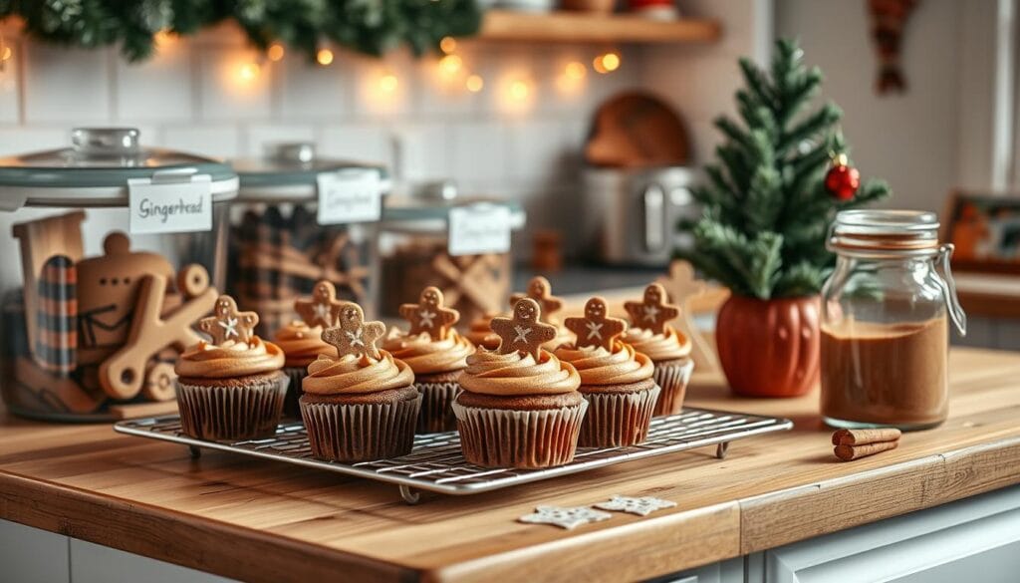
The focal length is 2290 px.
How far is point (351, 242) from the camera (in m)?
1.597
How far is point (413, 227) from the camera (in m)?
1.770
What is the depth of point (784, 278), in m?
1.474
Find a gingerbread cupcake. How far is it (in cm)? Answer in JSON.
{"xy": [520, 399], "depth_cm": 119.9}
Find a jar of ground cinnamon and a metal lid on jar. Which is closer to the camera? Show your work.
Jar of ground cinnamon: pixel (887, 321), depth: about 135.2 cm
Metal lid on jar: pixel (293, 172), depth: about 155.9 cm
Compare the depths: 135.2 < 155.9
Closer to the camera: jar of ground cinnamon
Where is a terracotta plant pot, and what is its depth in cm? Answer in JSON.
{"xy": [769, 345], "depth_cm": 147.2}
